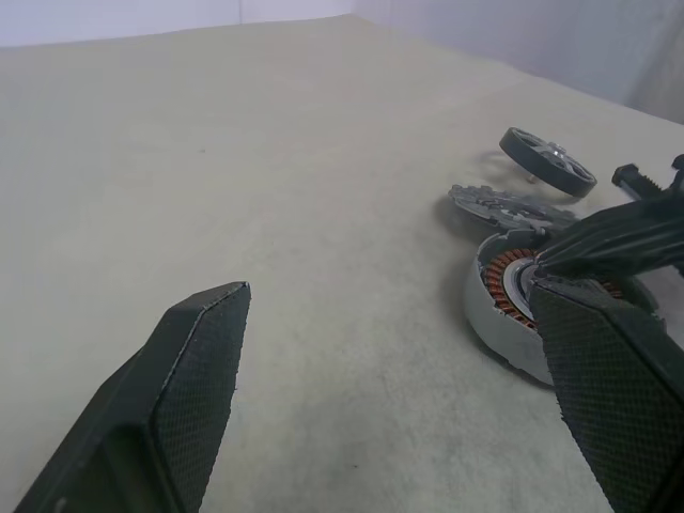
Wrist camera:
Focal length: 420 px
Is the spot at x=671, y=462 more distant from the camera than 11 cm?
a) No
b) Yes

a) No

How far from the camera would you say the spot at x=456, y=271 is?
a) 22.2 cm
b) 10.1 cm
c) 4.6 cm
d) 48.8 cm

a) 22.2 cm

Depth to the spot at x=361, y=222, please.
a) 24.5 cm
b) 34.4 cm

a) 24.5 cm

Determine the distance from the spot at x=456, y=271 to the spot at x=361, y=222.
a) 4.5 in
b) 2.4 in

b) 2.4 in

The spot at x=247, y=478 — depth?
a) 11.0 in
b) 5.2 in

b) 5.2 in

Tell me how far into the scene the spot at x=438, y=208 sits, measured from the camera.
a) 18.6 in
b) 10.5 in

b) 10.5 in

